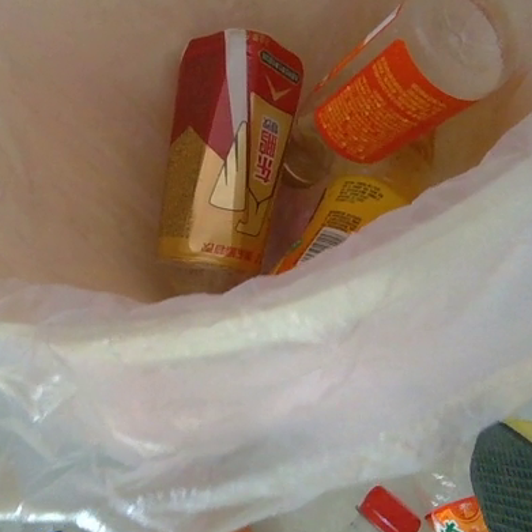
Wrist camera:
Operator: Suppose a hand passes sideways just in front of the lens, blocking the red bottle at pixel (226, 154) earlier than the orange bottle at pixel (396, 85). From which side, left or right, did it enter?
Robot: Left
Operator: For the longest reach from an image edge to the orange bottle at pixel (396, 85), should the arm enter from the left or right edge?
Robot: Left
